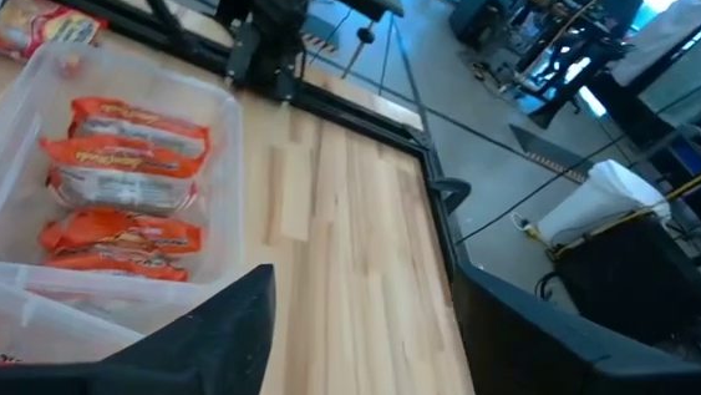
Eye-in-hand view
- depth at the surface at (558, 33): 4.33 m.
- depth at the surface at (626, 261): 2.24 m.
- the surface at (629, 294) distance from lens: 2.19 m.
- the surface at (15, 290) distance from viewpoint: 0.23 m.
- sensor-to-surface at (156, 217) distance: 0.39 m.
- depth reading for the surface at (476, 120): 3.66 m.
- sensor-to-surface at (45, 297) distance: 0.25 m.
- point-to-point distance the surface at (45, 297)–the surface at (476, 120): 3.72 m.
